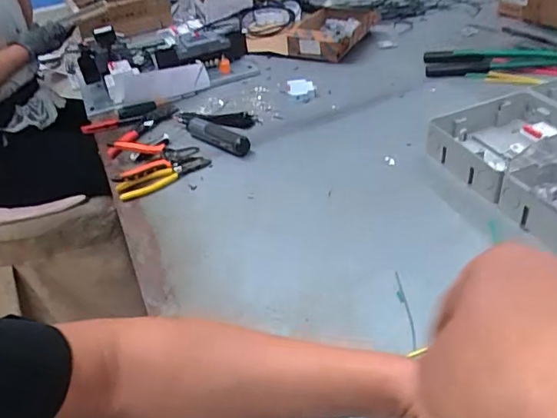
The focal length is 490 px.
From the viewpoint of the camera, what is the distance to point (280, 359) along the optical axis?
375 mm

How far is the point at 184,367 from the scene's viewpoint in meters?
0.376

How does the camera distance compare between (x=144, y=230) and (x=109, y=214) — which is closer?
(x=144, y=230)

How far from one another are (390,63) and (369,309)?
698 millimetres

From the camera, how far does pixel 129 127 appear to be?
981 millimetres

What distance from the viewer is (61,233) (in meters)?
1.107

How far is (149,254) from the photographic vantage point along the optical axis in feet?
2.303

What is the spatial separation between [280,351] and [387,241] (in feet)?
1.129

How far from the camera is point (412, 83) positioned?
3.250 feet

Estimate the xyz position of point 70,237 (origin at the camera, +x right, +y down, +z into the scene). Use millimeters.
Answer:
(-474, 66, 1119)

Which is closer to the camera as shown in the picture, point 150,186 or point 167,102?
point 150,186

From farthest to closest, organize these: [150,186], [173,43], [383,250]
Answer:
[173,43] → [150,186] → [383,250]

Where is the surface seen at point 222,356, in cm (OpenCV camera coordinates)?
(-4.3, 11.4, 38.0)

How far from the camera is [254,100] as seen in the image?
103.7 cm

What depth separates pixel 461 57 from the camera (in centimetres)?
104.0

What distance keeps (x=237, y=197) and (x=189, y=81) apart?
376mm

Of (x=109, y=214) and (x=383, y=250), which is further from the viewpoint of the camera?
(x=109, y=214)

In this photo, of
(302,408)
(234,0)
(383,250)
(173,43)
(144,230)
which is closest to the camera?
(302,408)

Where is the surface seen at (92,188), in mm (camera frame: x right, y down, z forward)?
(-438, -48, 1156)

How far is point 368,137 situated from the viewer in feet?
2.799

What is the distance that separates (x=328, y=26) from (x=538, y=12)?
54.0 centimetres

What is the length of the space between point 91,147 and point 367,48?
27.22 inches

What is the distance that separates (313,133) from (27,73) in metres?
0.662
